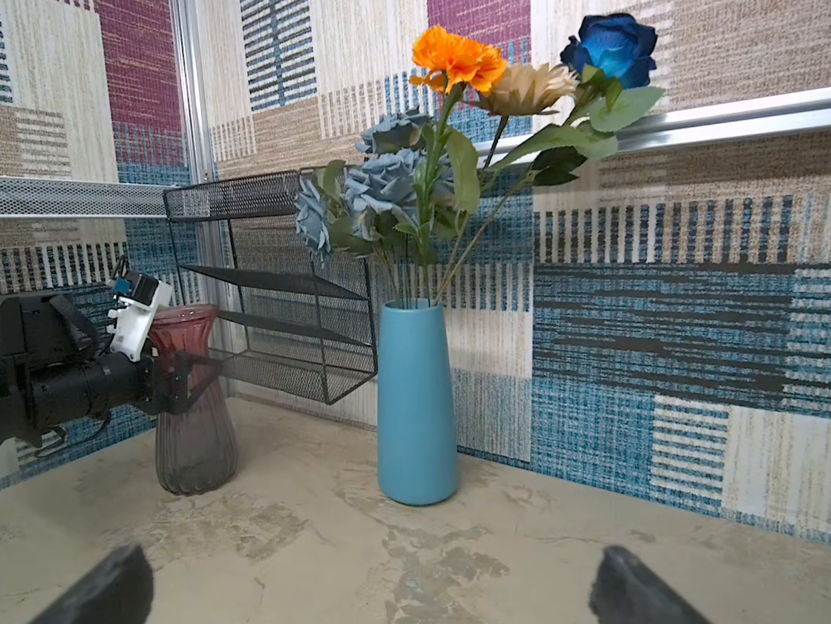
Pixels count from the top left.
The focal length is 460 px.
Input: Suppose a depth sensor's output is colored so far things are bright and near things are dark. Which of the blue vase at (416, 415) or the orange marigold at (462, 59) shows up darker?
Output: the orange marigold
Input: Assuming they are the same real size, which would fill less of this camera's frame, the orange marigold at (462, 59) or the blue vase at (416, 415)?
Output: the blue vase
